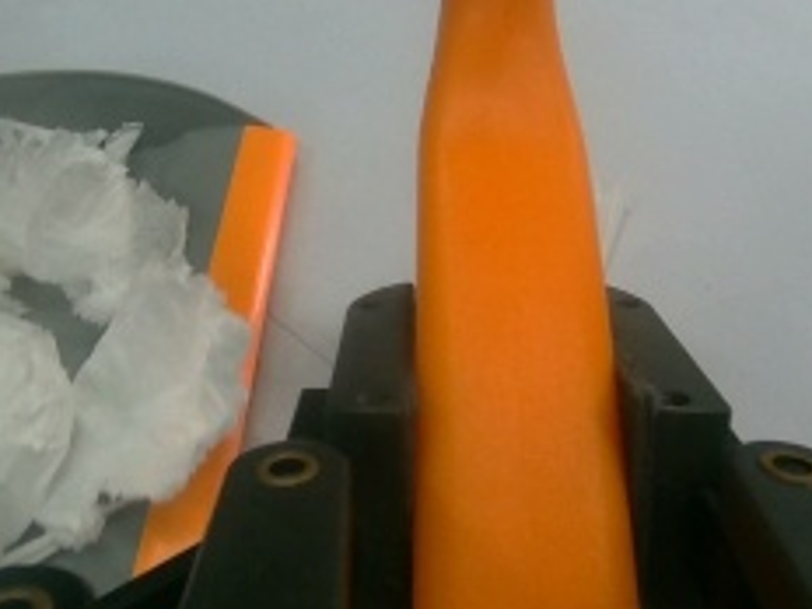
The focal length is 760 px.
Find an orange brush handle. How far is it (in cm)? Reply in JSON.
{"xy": [526, 593], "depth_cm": 7.4}
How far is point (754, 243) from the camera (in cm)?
22.4
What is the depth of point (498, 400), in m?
0.084
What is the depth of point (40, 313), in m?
0.211
